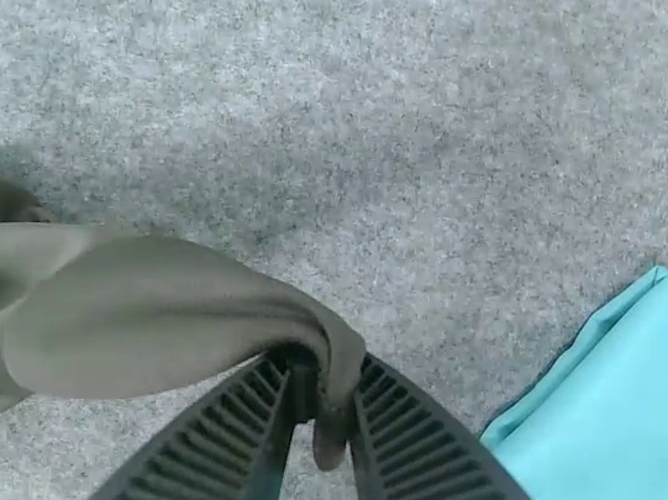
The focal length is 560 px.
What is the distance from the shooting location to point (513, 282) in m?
0.294

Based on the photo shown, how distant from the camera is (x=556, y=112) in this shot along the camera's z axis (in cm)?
29.9

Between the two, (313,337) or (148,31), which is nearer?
(313,337)

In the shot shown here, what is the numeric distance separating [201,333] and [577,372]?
215 millimetres

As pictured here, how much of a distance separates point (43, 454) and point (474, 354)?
21.6 cm

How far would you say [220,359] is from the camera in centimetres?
13.7

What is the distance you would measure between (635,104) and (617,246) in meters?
0.080

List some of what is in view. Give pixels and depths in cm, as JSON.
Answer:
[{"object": "folded teal shirt", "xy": [635, 421], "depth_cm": 28.0}]

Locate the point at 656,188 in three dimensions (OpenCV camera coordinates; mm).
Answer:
(180, -35, 304)

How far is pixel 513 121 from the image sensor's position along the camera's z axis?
0.296 meters

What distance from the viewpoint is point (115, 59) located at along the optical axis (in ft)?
0.903

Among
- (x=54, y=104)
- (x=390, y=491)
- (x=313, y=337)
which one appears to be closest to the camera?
(x=390, y=491)

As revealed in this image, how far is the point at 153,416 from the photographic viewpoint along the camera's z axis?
274mm

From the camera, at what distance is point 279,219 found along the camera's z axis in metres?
0.282

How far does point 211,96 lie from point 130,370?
0.176 metres

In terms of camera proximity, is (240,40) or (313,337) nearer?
(313,337)

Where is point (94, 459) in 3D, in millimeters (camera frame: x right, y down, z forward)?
(-114, 100, 271)

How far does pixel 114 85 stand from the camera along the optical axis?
0.275 metres
